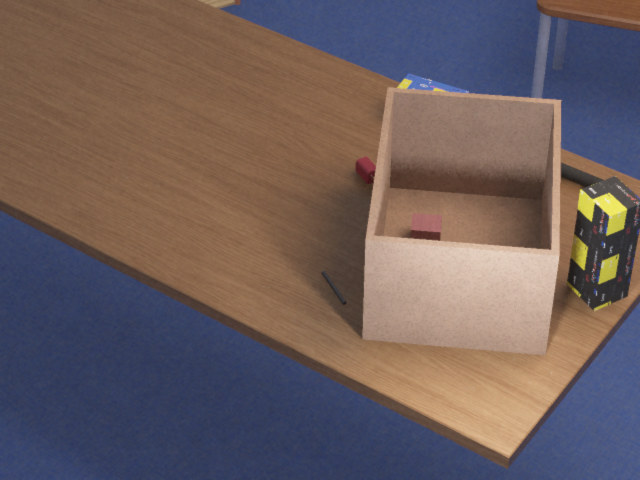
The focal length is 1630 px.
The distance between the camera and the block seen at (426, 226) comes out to 283 cm.
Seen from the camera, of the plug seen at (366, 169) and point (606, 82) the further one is point (606, 82).
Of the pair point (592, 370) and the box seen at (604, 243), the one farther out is point (592, 370).
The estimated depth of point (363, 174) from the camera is 298 cm.
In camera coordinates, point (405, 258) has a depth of 256 cm.
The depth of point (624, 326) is 386 cm.
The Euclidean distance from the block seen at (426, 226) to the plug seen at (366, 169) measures 20 cm.
